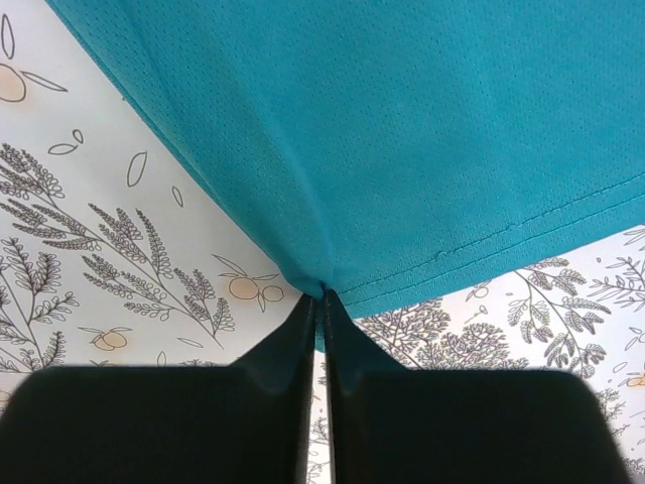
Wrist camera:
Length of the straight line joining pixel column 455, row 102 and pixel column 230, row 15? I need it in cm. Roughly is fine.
~6 centimetres
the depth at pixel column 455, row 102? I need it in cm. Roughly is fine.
~11 centimetres
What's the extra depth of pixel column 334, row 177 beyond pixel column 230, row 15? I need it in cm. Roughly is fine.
~3 centimetres
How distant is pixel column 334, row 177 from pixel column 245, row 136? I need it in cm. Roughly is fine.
~3 centimetres
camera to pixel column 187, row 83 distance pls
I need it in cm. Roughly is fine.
~10 centimetres
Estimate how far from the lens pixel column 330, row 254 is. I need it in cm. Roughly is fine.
~14 centimetres
